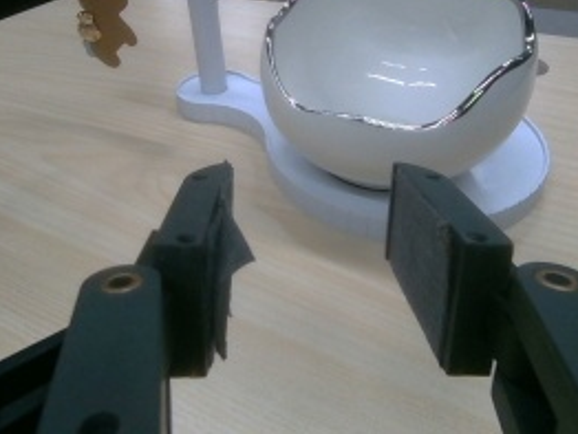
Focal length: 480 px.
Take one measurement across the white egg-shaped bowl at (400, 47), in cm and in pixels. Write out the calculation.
Physical size: about 12.6 cm
Opposite edges: (262, 88), (535, 37)
Size in the image = sqrt((535 - 262)^2 + (88 - 37)^2) = 278 px
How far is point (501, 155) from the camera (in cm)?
27.6
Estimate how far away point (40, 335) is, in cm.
20.8
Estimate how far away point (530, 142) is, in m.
0.287
